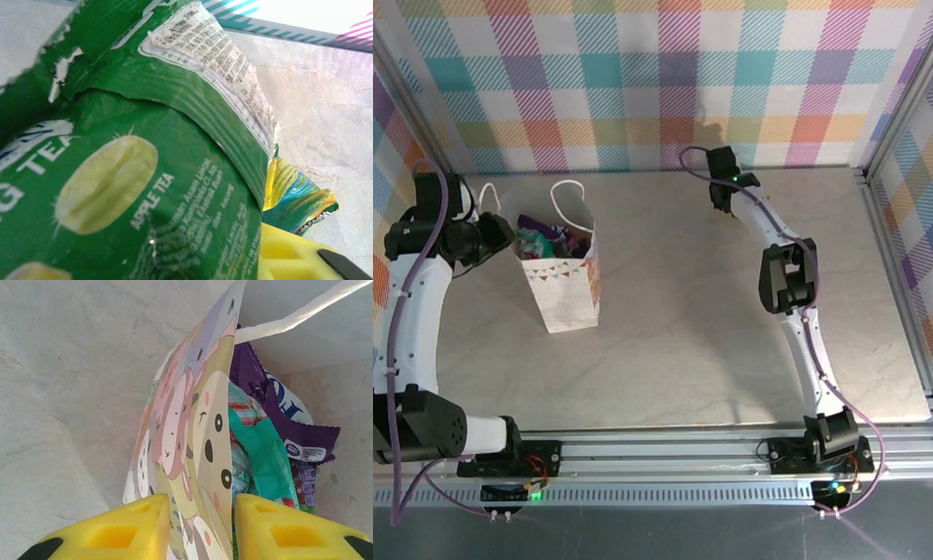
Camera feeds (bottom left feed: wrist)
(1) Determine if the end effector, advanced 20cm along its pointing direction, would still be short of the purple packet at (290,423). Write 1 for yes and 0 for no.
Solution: 0
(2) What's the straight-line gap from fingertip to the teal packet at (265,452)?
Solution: 7.3cm
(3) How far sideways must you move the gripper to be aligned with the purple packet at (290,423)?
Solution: right by 6.5cm
